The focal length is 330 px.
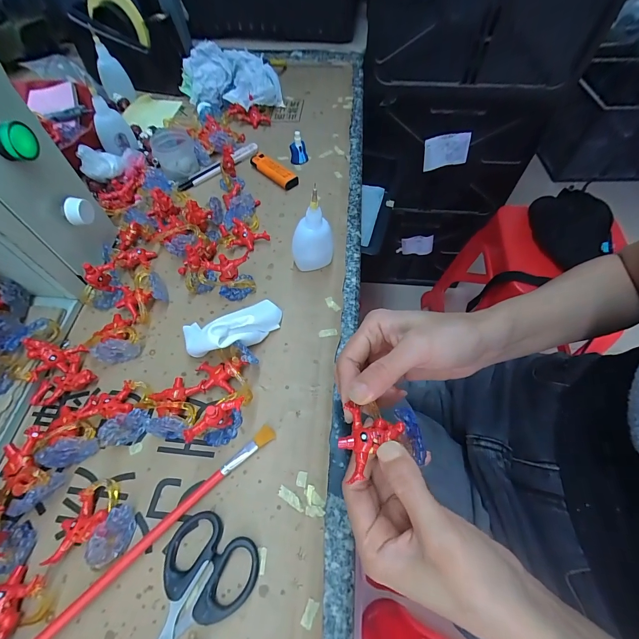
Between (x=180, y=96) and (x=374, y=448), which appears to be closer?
(x=374, y=448)

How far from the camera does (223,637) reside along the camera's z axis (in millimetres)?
214

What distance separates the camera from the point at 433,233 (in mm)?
1034

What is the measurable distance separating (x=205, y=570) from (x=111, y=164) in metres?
0.465

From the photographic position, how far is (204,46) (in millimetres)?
516

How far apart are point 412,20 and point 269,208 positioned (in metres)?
0.444

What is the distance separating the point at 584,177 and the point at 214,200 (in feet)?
6.344

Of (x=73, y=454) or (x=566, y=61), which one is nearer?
(x=73, y=454)

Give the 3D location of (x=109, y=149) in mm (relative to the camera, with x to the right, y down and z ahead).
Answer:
(-305, -247, 473)

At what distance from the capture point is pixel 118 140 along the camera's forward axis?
0.468 metres

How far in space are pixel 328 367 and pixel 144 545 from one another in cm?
19.6

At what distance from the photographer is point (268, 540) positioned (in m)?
0.243

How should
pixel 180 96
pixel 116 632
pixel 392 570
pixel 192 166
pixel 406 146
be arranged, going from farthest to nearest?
pixel 406 146, pixel 180 96, pixel 192 166, pixel 116 632, pixel 392 570

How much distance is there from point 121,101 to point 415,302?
1.084 metres

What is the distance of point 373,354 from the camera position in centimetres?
25.6

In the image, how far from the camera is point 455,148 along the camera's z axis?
0.793m

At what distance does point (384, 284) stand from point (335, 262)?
917 mm

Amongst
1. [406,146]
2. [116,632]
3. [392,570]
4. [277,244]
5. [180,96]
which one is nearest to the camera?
[392,570]

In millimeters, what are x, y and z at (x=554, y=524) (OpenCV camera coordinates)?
(206, 179, 286)

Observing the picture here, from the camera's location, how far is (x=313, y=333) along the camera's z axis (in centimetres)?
33.2

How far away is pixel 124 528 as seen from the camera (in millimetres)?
240

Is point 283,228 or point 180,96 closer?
point 283,228

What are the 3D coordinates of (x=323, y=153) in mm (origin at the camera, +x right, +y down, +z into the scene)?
(6, -248, 487)
